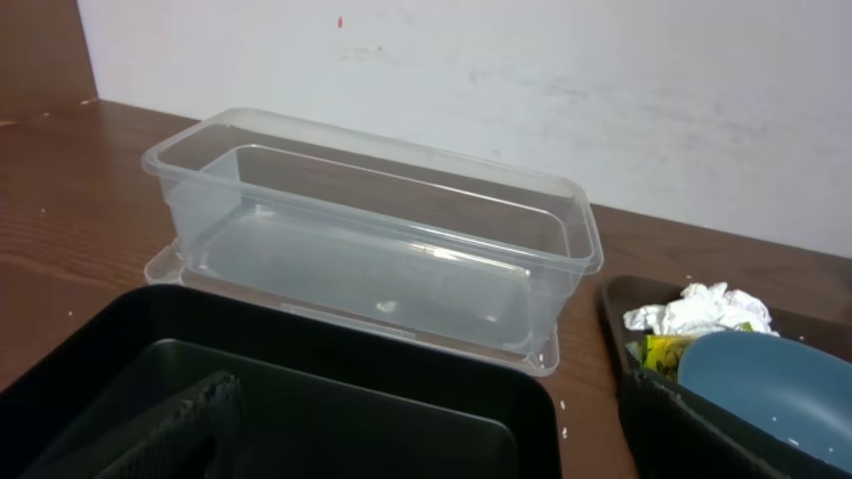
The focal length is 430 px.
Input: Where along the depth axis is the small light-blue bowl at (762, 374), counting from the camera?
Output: 0.321 m.
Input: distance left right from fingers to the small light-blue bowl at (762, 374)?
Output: Right by 0.251 m.
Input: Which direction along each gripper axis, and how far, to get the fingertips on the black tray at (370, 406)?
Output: Left by 0.037 m, down by 0.145 m, forward by 0.131 m.
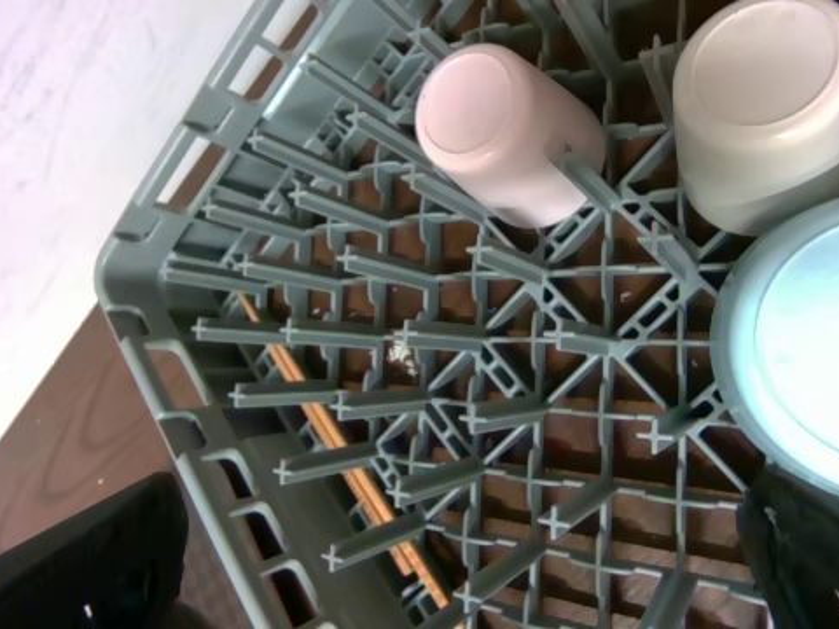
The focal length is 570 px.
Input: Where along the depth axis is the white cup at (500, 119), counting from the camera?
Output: 0.235 m.
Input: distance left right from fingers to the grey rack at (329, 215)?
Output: Left by 0.081 m.
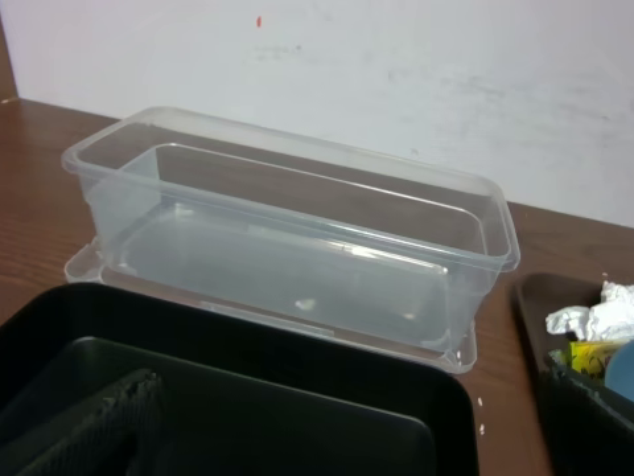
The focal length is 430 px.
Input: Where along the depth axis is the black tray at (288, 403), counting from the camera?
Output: 0.276 m.
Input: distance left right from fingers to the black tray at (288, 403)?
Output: Left by 0.038 m.
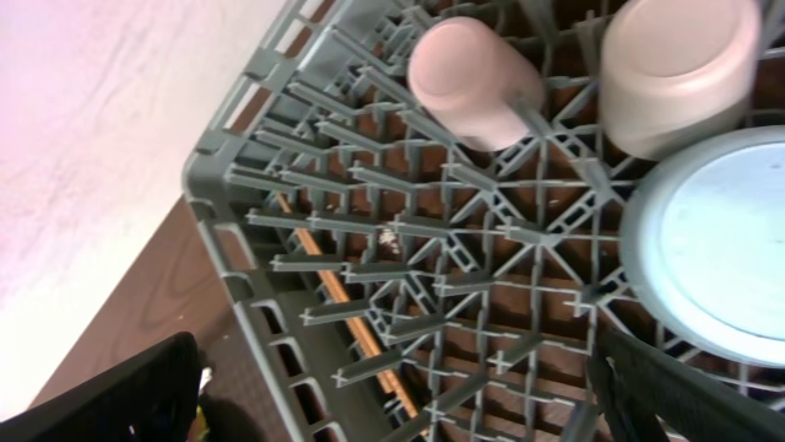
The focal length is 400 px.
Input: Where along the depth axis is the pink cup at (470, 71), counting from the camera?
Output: 0.229 m.
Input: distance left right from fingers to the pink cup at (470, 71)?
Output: Right by 0.046 m.
